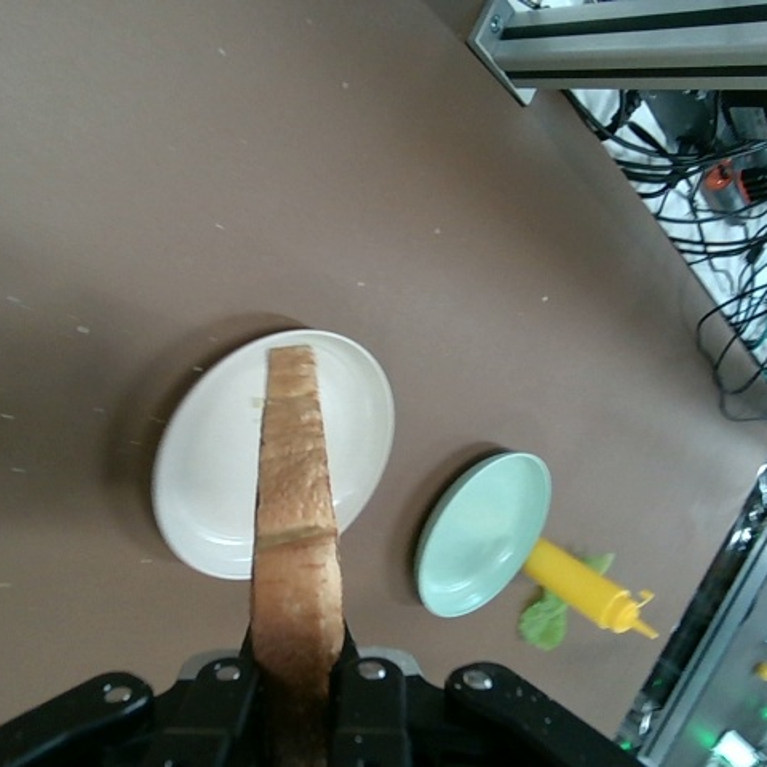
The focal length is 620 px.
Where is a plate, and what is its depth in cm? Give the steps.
Location: (486, 523)
Opposite edges: (431, 611), (529, 454)
Apparent span = √((529 - 431)² + (611 - 454)²) = 185 px
Real span ≈ 19.6 cm
Distance = focal length · real span / apparent span = 620 · 19.6 / 185 = 65.7 cm
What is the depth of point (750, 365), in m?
1.035
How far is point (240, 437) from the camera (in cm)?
43.7
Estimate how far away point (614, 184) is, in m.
0.614
